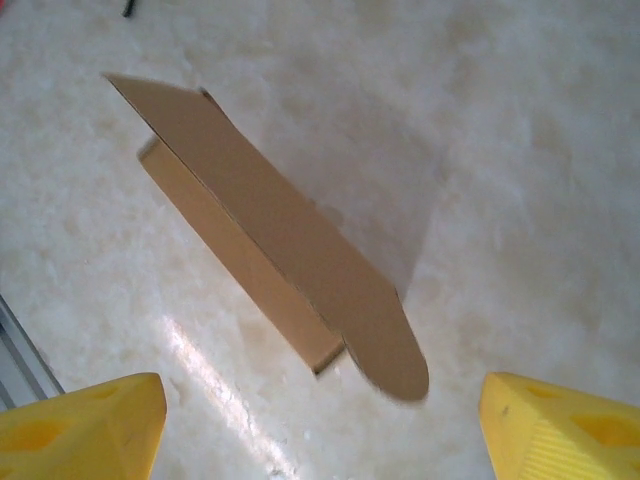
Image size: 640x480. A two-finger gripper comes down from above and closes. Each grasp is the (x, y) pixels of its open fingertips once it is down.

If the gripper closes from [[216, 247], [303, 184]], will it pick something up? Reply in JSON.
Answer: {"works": true}

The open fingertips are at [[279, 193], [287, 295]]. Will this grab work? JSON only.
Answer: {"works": false, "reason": "slips"}

